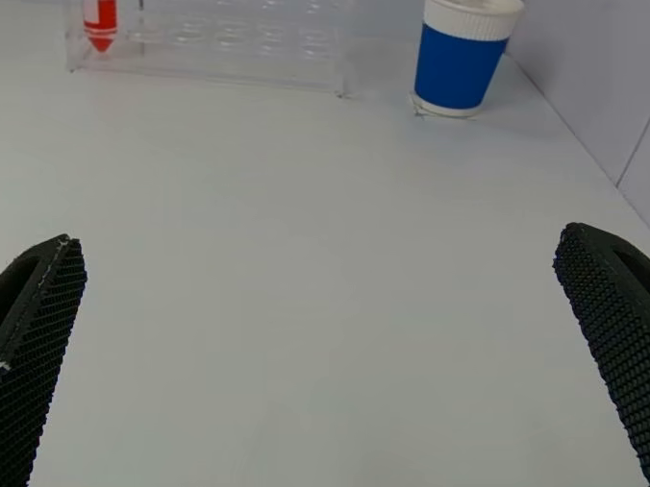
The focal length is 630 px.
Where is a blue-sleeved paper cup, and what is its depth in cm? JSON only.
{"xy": [465, 33], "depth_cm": 47.6}
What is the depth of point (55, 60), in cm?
54.2
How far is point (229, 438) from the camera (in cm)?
25.7
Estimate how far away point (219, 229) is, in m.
0.37
